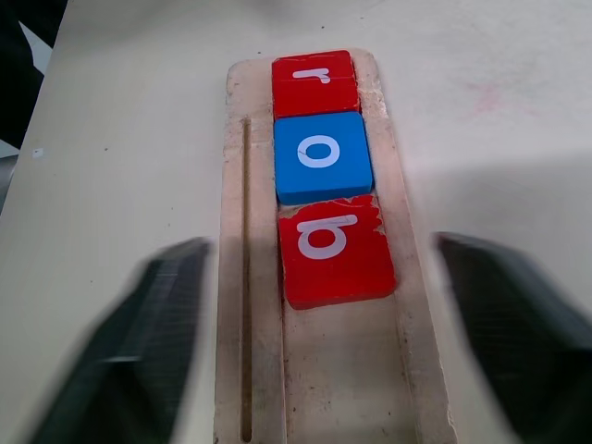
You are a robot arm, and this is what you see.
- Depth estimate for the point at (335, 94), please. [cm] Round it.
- 14 cm
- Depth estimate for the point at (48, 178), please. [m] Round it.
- 0.14 m
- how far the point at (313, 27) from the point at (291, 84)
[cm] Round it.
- 5 cm
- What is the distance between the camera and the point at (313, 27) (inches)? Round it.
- 7 in
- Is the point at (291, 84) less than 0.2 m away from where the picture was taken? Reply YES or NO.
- YES
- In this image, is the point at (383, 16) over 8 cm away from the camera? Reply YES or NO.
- YES
